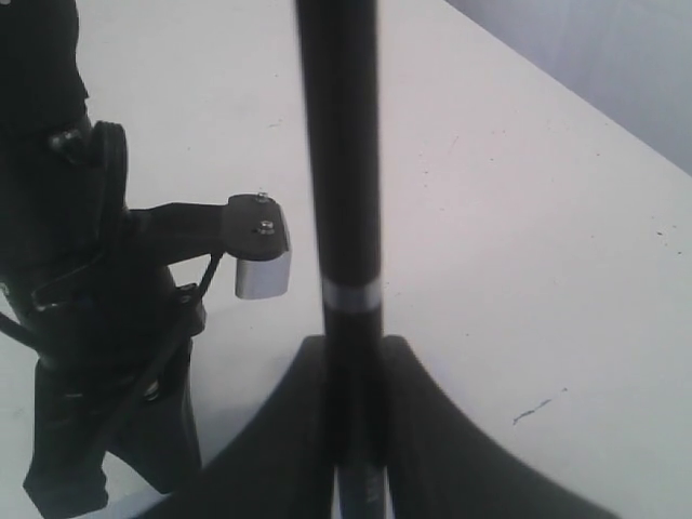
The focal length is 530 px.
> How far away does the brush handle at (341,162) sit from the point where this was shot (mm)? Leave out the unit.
81
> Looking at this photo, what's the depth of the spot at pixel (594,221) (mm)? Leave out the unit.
434
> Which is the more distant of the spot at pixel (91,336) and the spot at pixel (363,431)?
spot at pixel (91,336)
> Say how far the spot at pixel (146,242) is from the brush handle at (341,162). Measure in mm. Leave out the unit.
166
